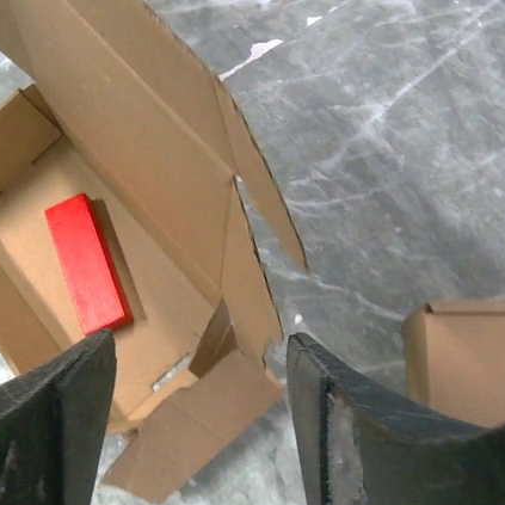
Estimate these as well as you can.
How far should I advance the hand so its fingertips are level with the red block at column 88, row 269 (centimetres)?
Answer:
10.2 centimetres
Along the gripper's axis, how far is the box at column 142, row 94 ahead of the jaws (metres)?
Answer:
0.064 metres
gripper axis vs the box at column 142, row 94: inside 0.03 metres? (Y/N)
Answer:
N
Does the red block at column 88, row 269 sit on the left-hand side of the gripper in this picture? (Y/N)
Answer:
Y
